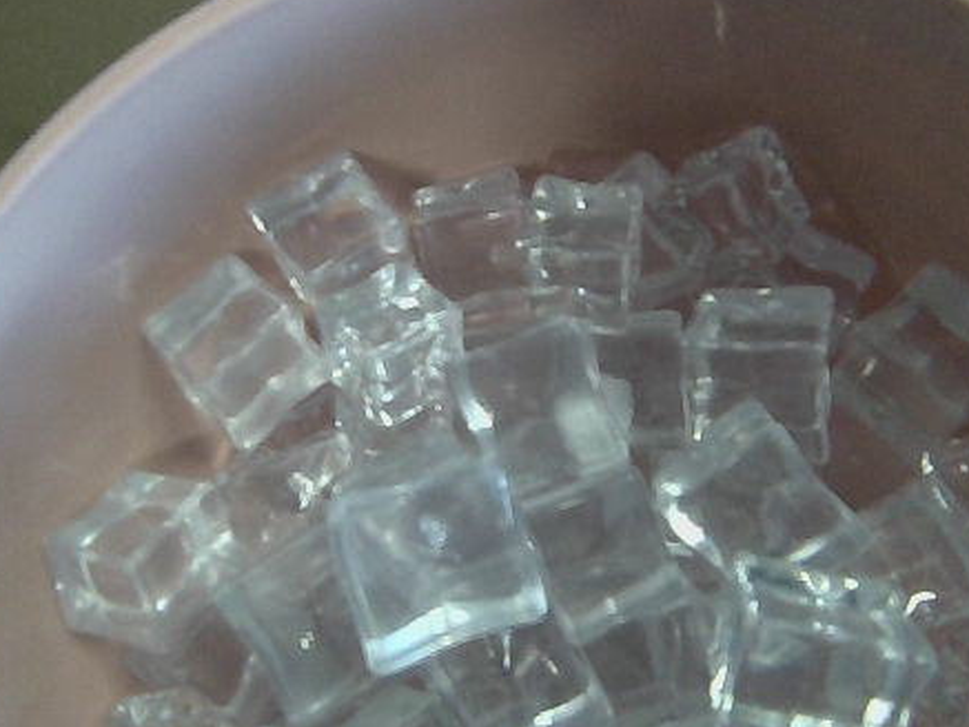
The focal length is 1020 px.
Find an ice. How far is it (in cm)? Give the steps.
Position in the image: (236, 349)
Edge pixels: (184, 293), (293, 406)
Size in the image = sqrt((293 - 184)^2 + (406 - 293)^2) = 157 px
True size ≈ 2.7 cm
Depth = focal length * true size / size in the image = 1020 * 2.7 / 157 = 17.5 cm
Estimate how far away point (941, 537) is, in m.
0.171
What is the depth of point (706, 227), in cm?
17.2
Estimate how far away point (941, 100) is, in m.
0.144
